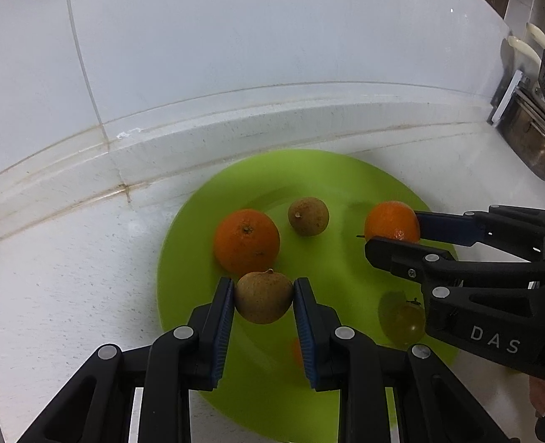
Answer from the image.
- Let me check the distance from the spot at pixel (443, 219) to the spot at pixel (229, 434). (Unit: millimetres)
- 183 millimeters
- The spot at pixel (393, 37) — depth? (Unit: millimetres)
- 198 millimeters
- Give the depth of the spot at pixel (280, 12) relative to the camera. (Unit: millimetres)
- 150 millimeters
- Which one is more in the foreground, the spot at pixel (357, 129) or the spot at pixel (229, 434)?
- the spot at pixel (229, 434)
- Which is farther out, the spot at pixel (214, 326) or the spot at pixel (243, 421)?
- the spot at pixel (243, 421)
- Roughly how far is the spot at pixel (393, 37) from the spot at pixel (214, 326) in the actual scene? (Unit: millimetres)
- 299 millimeters
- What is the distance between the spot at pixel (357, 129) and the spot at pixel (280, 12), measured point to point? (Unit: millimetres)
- 164 millimeters
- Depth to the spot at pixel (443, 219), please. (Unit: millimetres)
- 137 millimeters
